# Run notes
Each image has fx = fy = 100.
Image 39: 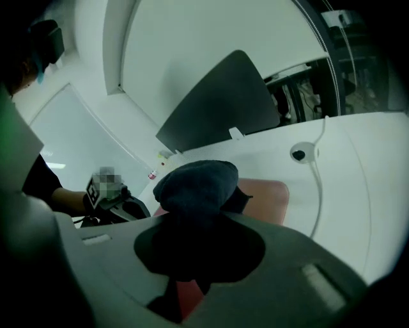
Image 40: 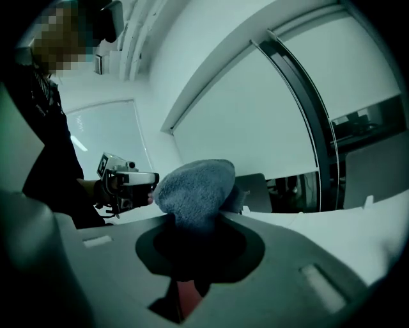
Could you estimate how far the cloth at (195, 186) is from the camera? 95 mm.
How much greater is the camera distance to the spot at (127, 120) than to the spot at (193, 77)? 408 mm.
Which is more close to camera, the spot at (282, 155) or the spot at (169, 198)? The spot at (169, 198).
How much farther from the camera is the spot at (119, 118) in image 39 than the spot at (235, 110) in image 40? 139 mm.
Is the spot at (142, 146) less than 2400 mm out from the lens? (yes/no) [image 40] Yes.
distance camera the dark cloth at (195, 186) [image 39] 88 mm.
